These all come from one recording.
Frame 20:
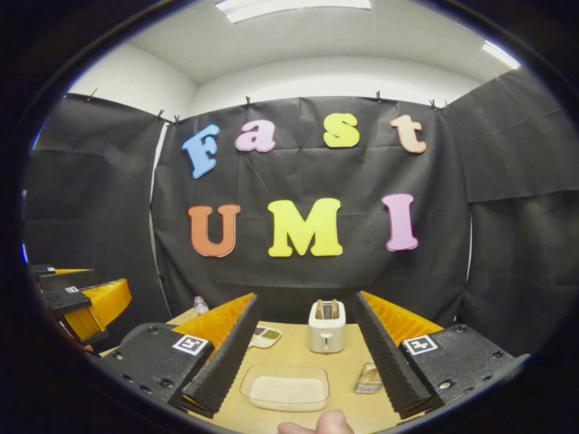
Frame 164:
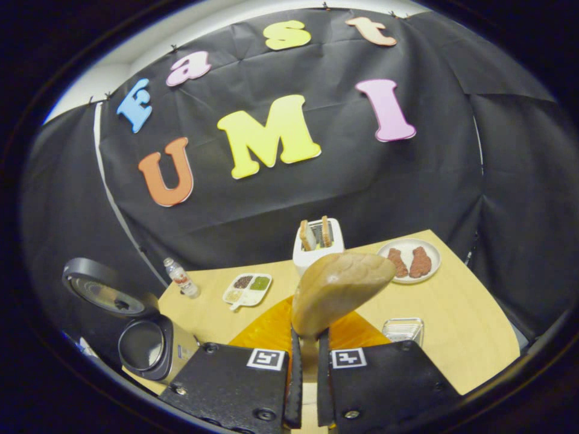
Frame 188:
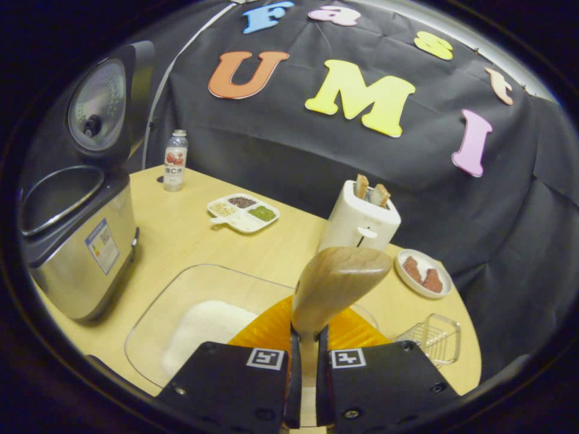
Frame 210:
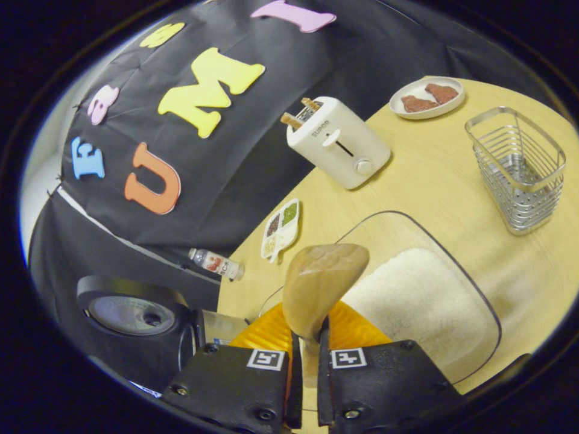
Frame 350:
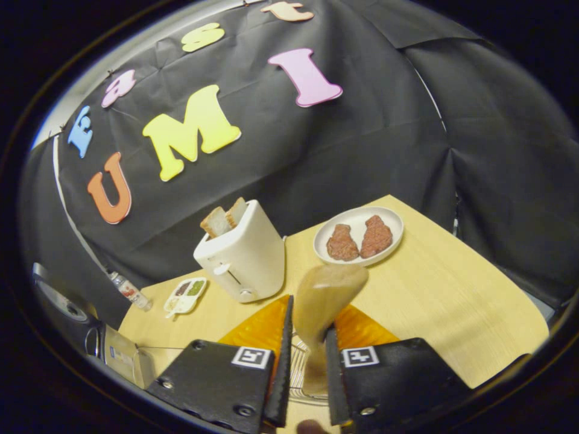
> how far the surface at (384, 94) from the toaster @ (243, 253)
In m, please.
Roughly 0.718 m.
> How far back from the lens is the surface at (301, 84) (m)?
Roughly 0.499 m.
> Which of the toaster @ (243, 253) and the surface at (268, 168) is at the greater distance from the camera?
The surface at (268, 168).
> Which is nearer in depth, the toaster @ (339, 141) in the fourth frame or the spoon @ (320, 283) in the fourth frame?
The spoon.
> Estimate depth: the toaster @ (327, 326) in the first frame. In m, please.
Roughly 0.510 m.
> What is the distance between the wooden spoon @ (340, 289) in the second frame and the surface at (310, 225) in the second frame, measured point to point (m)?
Roughly 0.521 m.
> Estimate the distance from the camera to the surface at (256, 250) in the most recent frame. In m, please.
Roughly 0.334 m.
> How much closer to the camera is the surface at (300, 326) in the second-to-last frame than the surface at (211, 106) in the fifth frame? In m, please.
0.446 m.
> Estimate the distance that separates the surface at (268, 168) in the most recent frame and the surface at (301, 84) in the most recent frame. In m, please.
Roughly 0.352 m.
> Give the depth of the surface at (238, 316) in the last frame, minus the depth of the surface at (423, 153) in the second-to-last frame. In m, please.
0.080 m.
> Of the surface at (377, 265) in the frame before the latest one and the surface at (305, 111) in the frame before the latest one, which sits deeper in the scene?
The surface at (305, 111) in the frame before the latest one.
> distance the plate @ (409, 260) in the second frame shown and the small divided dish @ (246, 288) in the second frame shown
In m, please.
Roughly 0.527 m.
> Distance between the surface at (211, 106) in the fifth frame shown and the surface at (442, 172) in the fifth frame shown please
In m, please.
Roughly 0.922 m.
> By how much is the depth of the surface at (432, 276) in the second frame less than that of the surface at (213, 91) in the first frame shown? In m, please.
0.916 m.
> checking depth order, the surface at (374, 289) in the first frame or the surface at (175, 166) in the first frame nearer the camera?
The surface at (374, 289) in the first frame.
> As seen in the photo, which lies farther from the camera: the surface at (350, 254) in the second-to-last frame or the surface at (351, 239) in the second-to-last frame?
The surface at (351, 239) in the second-to-last frame.
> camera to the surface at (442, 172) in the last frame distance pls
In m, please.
Roughly 0.579 m.
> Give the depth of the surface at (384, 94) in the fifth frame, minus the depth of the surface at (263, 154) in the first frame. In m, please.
-0.494 m.
